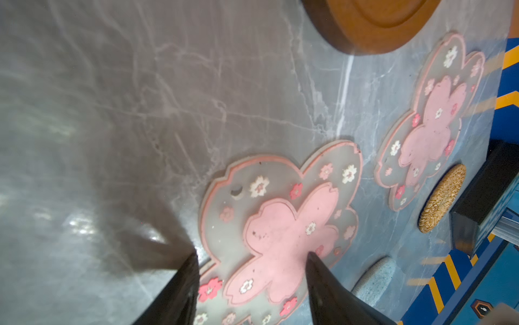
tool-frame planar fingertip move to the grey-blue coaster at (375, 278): right by 16.3cm, down by 15.0cm
